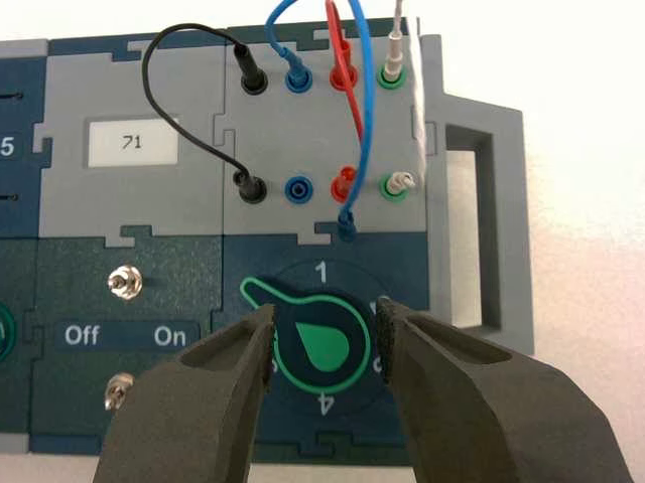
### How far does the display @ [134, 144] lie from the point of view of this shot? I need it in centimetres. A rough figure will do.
Approx. 22cm.

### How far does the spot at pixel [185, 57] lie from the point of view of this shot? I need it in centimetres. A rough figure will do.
Approx. 22cm.

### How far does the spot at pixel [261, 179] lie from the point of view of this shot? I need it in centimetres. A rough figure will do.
Approx. 21cm.

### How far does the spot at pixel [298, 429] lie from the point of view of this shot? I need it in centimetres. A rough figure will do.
Approx. 20cm.

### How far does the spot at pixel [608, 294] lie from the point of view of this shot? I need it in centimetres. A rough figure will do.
Approx. 29cm.

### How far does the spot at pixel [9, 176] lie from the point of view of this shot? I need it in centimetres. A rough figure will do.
Approx. 22cm.

